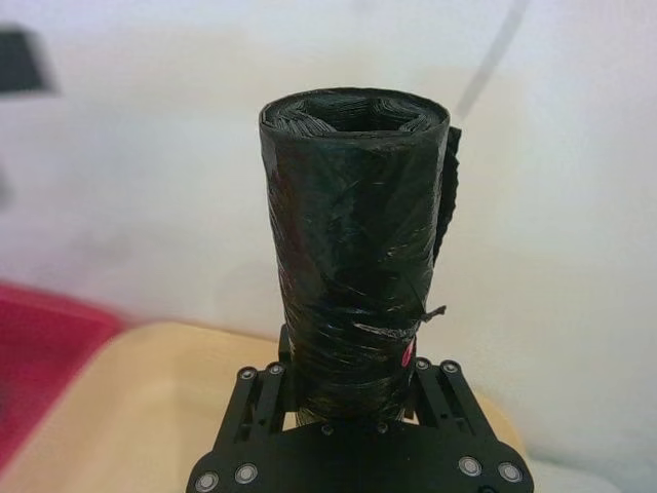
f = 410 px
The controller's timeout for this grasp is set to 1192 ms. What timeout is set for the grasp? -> 1192 ms
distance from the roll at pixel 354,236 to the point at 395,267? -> 14 millimetres
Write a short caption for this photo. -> A gripper holds a roll of black plastic upright.
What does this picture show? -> A black robotic gripper holds an upright roll of thin, shiny black plastic in front of a blurry pale background, with a beige surface and a red area behind it.
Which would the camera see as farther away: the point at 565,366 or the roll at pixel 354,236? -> the point at 565,366
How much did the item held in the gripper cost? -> Can't tell from the photo
